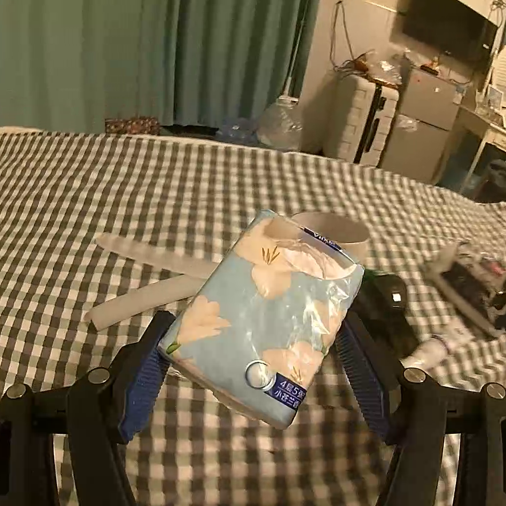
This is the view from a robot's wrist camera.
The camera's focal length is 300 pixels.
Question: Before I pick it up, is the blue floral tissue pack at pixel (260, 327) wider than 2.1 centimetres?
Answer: Yes.

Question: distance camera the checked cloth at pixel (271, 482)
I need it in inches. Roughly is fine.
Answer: 6 inches.

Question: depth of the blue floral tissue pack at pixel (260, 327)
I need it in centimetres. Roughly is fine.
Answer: 10 centimetres.

